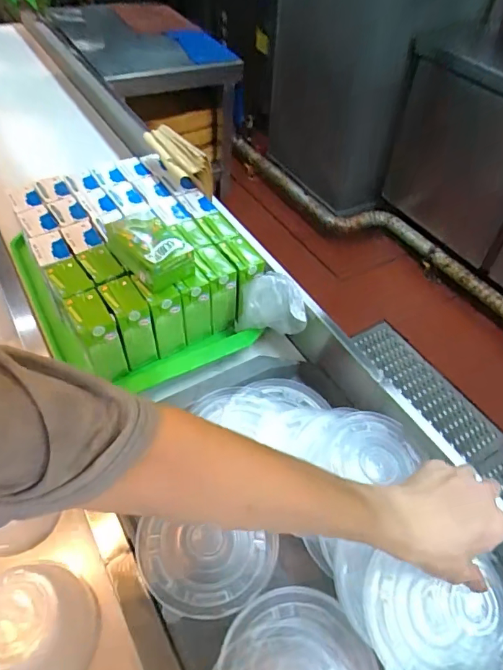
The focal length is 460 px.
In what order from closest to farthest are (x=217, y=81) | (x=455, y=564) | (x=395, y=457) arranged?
1. (x=455, y=564)
2. (x=395, y=457)
3. (x=217, y=81)

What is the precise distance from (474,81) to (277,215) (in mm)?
816

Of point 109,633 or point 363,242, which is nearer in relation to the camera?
point 109,633

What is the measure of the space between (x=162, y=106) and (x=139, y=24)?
24.7 centimetres

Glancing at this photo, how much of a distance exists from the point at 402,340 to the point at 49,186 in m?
1.233

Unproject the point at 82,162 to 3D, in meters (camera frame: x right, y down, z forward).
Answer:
(-0.511, -0.520, 1.402)

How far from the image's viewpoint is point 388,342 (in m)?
1.600

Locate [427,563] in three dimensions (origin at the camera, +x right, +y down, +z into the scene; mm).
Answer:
(131, 169, 345)

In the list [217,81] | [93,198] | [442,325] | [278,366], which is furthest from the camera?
[442,325]

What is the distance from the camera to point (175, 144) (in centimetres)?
71.7

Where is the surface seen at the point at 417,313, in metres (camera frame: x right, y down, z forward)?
(0.653, -0.084, 1.824)

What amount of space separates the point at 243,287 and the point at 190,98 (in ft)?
2.823

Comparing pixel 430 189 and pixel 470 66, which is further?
pixel 430 189

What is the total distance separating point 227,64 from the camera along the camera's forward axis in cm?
119.7

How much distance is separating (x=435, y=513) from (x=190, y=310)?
35.4 cm

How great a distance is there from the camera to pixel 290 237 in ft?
6.368

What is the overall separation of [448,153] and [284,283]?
4.681 ft

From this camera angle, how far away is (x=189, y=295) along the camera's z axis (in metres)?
0.577

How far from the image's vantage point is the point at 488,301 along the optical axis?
5.268 ft

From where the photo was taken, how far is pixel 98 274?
0.592m

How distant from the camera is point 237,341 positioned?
0.617m

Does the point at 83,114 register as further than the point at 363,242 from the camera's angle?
No

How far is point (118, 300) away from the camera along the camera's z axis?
0.553 m
